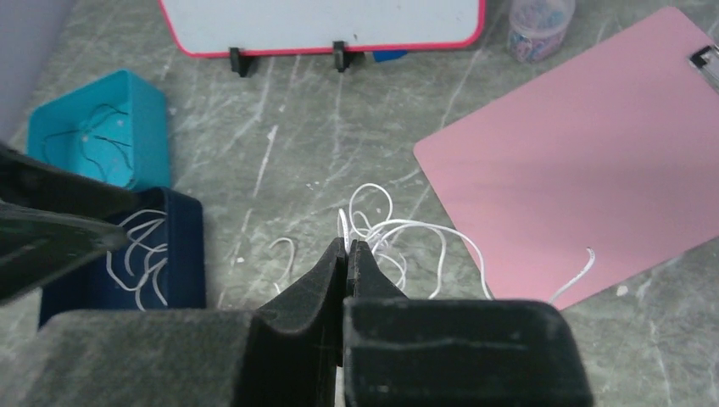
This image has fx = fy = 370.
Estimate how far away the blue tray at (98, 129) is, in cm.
54.4
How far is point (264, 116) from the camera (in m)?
0.49
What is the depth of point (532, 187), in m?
0.37
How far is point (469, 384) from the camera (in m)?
0.03
